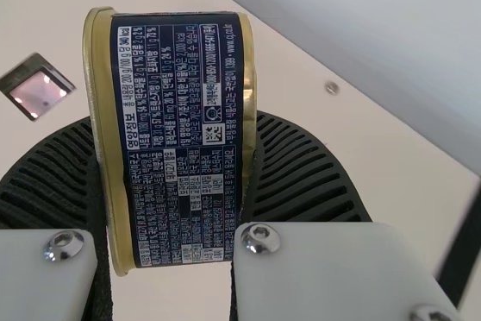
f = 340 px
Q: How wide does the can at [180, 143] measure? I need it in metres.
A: Roughly 0.046 m.
